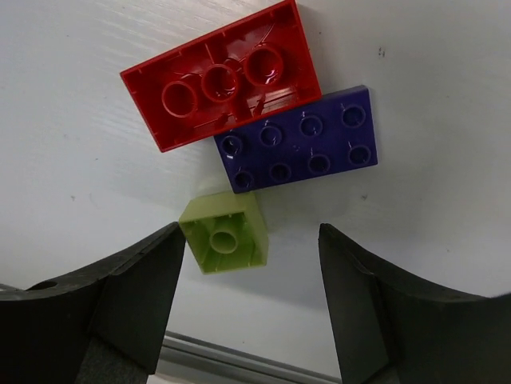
If this photo is mirrored horizontally, which side of the red lego @ (x=245, y=72) will the purple lego @ (x=322, y=138) be on, left or right?
Left.
To slide the red lego @ (x=245, y=72) until it touches the purple lego @ (x=322, y=138), which way, left or right, must the red lego @ (x=245, y=72) be pushed as seen in the image?
Right.
